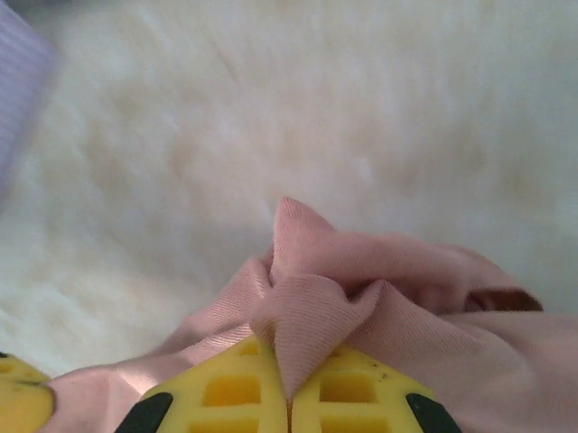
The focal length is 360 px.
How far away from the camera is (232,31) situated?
1.167 ft

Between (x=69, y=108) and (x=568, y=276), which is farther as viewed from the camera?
(x=69, y=108)

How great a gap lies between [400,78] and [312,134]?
3.14 inches

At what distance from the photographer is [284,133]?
302mm

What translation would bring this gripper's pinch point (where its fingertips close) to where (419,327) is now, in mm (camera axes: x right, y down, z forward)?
(35, -6, 4)

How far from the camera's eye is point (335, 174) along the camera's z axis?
274mm

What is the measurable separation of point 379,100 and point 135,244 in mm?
253

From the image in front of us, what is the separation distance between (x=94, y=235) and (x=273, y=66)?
0.246 meters

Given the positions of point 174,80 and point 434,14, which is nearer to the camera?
point 434,14

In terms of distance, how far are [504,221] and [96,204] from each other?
1.219 ft

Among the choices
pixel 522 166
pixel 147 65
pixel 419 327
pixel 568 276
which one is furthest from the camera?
pixel 147 65

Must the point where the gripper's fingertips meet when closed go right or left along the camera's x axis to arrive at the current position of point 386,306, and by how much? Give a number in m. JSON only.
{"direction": "right", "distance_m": 0.026}

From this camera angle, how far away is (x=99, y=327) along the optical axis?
1.083ft

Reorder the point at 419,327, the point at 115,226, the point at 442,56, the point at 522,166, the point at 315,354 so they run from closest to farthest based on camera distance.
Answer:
the point at 315,354 < the point at 419,327 < the point at 522,166 < the point at 442,56 < the point at 115,226

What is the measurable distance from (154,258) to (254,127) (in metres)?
0.149

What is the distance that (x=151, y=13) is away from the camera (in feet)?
1.363

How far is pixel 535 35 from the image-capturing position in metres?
0.241

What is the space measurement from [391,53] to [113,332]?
13.39 inches

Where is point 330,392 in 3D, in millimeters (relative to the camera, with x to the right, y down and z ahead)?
(8, 35, 71)

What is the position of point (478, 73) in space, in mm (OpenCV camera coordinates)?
(134, -105, 250)

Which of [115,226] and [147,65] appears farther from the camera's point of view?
[147,65]

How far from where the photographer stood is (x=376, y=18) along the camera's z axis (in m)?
0.294

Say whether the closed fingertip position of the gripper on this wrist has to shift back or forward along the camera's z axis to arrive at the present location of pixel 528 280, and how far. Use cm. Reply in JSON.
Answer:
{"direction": "forward", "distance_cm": 11.6}

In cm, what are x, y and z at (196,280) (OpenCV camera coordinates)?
(-7.9, 5.1, 30.1)

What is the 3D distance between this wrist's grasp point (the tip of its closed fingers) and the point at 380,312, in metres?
0.026

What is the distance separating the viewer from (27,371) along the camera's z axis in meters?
0.180

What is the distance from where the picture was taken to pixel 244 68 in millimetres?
338
